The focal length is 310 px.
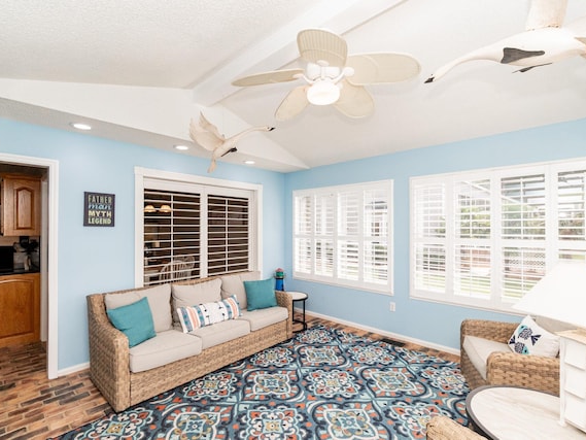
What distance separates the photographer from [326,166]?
496 centimetres

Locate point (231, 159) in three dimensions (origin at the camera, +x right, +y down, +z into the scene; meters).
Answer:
(-0.89, -0.88, 4.45)

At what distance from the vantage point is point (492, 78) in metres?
2.63

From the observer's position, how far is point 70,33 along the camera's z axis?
1.89 m

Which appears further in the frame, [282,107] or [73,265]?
[73,265]

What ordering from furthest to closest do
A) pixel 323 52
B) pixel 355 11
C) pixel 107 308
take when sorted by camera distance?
pixel 107 308, pixel 355 11, pixel 323 52

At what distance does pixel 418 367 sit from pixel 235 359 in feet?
6.45

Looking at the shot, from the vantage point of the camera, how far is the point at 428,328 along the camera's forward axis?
12.6 feet

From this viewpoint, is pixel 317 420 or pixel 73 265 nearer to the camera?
pixel 317 420

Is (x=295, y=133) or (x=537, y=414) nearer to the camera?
(x=537, y=414)

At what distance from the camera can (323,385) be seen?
2885 mm

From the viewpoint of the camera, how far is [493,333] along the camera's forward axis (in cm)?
285

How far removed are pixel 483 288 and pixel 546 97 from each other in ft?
6.54

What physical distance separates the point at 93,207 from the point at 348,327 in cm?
368

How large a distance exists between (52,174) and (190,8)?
2346 mm

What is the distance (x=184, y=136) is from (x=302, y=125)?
1.44m

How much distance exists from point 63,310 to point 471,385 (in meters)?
3.95

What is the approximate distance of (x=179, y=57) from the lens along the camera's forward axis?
8.10ft

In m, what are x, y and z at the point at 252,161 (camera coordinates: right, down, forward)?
(-0.60, -0.88, 4.59)

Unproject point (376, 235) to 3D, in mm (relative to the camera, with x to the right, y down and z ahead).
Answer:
(1193, 220, 4356)

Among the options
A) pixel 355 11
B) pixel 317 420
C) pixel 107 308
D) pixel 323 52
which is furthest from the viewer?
pixel 107 308

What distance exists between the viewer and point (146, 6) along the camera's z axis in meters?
1.74

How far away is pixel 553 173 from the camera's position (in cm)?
300
